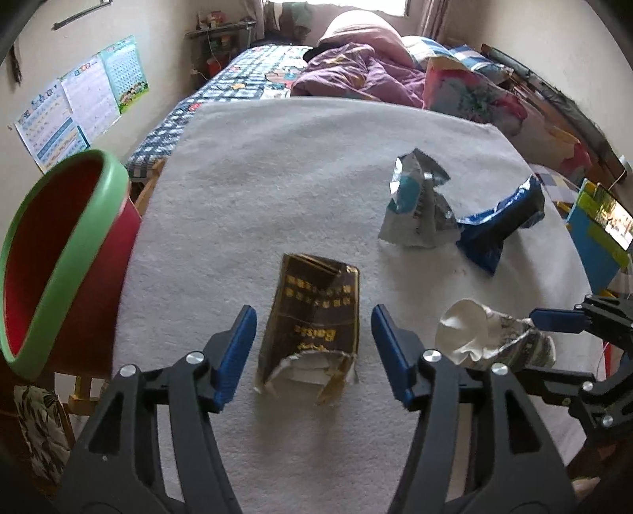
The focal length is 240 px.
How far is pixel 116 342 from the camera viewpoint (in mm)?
122

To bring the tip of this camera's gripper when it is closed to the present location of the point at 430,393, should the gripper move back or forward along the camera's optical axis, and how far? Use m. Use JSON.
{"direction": "back", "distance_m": 0.071}

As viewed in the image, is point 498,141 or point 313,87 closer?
point 498,141

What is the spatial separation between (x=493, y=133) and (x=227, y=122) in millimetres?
439

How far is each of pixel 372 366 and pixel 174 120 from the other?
115.1cm

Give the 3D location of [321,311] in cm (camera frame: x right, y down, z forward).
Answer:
(0.3, 3.1, 11.6)

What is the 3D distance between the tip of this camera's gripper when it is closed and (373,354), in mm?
46

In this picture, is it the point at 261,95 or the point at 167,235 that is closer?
the point at 167,235

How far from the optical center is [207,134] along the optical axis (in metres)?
0.24

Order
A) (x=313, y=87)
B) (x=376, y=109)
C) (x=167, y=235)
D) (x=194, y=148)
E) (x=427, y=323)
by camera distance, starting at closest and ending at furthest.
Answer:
1. (x=427, y=323)
2. (x=167, y=235)
3. (x=194, y=148)
4. (x=376, y=109)
5. (x=313, y=87)

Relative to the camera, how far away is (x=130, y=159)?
69.0 centimetres

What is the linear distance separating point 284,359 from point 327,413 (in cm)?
4.7

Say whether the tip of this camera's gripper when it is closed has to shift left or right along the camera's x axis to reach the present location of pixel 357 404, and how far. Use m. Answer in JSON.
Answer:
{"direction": "right", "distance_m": 0.025}

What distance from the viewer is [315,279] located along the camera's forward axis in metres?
0.12

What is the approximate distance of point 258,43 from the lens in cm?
177.1

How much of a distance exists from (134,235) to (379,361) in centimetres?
21.4

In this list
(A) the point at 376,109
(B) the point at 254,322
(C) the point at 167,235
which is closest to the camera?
(B) the point at 254,322

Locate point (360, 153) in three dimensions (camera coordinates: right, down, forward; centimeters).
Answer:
(4.7, -9.8, 23.3)

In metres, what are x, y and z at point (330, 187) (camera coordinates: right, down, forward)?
(0.013, -0.053, 0.204)

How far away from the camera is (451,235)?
0.17 metres

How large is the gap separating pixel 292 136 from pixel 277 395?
0.24m

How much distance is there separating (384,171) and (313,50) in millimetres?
1432

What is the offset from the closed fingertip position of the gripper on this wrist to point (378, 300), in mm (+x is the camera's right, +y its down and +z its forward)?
(42, -1, 23)

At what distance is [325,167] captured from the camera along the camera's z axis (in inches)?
8.54

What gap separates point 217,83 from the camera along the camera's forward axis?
106.0cm

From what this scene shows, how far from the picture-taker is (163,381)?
0.208 feet

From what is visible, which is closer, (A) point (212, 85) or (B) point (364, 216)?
(B) point (364, 216)
